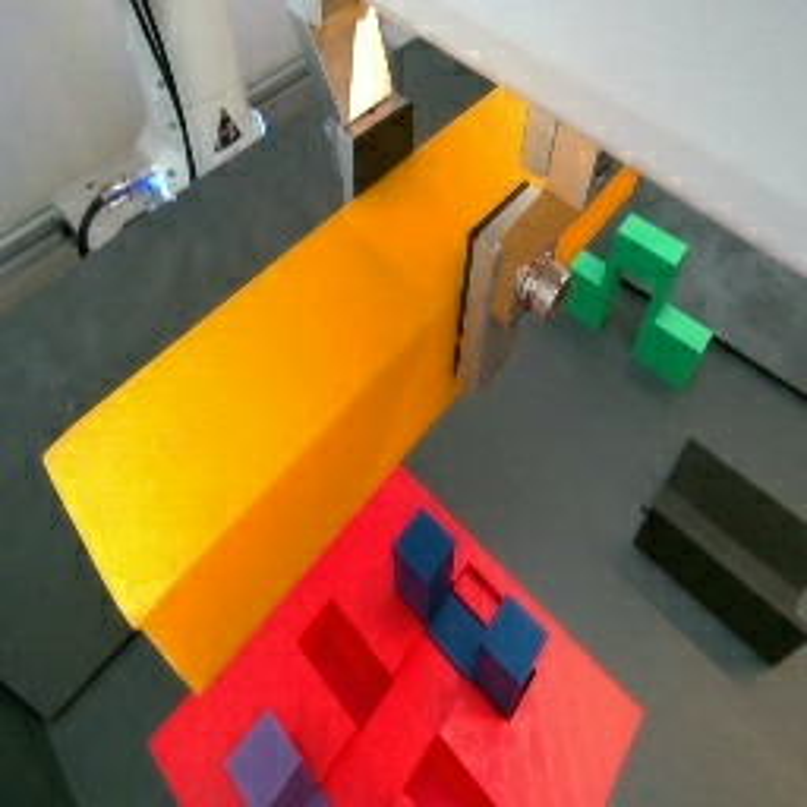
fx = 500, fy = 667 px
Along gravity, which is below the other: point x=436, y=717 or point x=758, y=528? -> point x=758, y=528
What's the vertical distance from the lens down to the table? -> 40.2 cm
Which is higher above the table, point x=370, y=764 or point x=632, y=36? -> point x=632, y=36
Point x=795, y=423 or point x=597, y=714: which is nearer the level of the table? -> point x=795, y=423
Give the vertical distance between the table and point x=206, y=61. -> 17.5 cm
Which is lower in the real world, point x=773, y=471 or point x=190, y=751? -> point x=773, y=471
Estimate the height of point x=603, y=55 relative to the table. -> 37.5 cm
